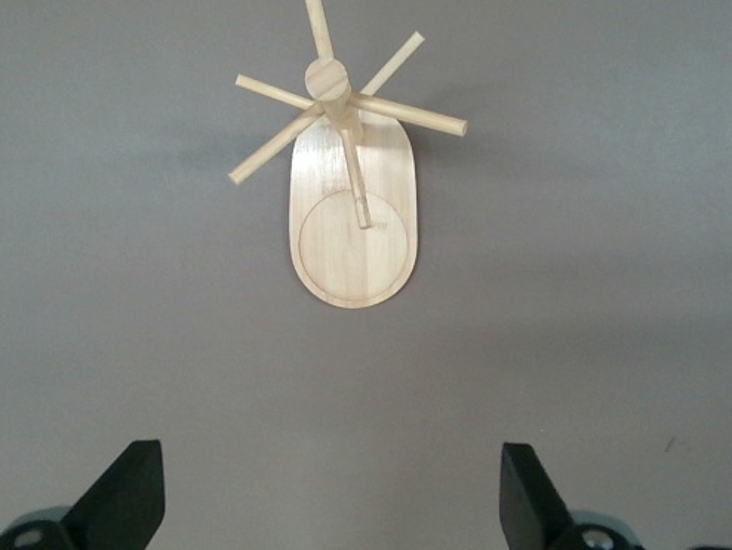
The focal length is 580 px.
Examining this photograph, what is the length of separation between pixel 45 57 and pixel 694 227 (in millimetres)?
724

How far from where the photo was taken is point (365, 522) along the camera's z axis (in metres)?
0.672

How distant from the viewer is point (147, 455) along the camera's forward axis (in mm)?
140

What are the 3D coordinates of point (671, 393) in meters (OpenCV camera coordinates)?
(0.343, 0.133, 0.642)

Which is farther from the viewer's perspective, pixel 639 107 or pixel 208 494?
pixel 208 494

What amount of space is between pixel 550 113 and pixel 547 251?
0.147 metres

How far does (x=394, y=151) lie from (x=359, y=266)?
0.127 meters

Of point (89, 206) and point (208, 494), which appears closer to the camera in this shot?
point (89, 206)

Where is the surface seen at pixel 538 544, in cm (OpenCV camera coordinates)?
(3.5, 5.5, 11.9)

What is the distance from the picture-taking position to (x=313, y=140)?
0.604 m

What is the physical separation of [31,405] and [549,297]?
600 millimetres

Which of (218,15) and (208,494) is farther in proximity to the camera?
(208,494)

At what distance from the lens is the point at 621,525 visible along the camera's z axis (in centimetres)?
66.5

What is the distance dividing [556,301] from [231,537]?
1.518 feet

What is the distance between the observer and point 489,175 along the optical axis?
61.4 cm

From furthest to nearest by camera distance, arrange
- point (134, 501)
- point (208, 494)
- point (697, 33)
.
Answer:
1. point (208, 494)
2. point (697, 33)
3. point (134, 501)

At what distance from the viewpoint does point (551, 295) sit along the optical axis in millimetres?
630

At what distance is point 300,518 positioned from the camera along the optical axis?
67.3 centimetres

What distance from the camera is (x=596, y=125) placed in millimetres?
604

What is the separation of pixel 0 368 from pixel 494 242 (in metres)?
0.576

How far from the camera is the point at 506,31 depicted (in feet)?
1.947

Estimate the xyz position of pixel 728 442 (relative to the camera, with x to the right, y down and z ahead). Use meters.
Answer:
(0.410, 0.189, 0.648)

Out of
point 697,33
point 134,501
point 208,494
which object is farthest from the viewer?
point 208,494
